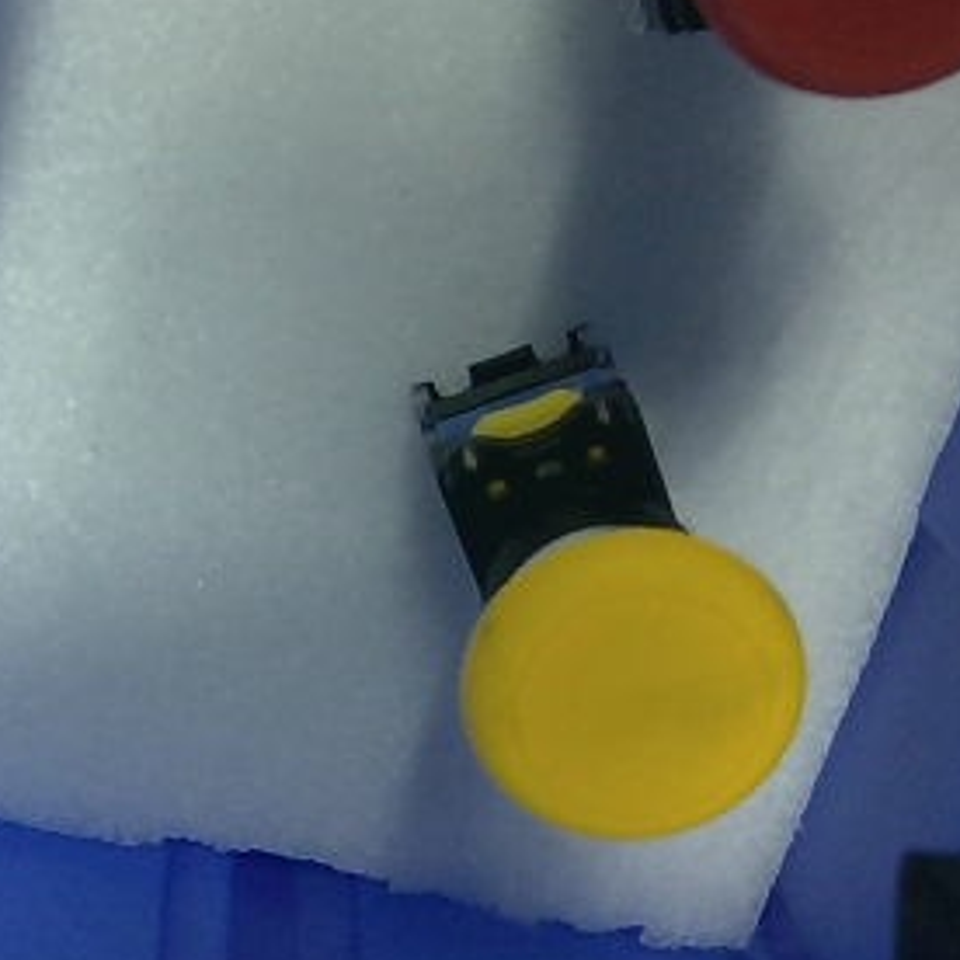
Q: Planning a pinch grasp on the round yellow cap: how wide is it? (Unit: inches)
A: 1.5
Q: please estimate depth for the round yellow cap
(Unit: inches)
A: 7.0
